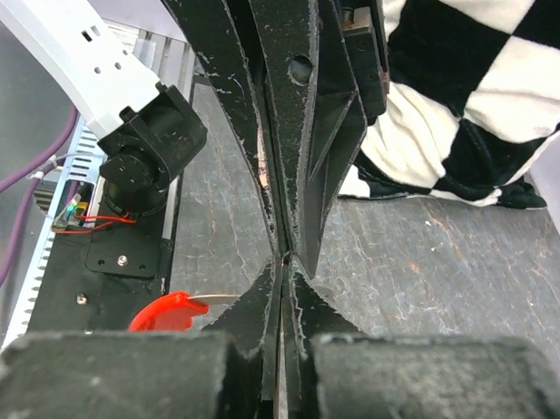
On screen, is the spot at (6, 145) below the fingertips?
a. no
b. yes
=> a.
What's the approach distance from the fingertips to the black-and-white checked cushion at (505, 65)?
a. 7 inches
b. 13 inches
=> b.
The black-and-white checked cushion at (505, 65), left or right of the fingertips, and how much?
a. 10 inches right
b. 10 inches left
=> a.
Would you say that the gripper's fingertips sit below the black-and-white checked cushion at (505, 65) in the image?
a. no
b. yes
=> b.
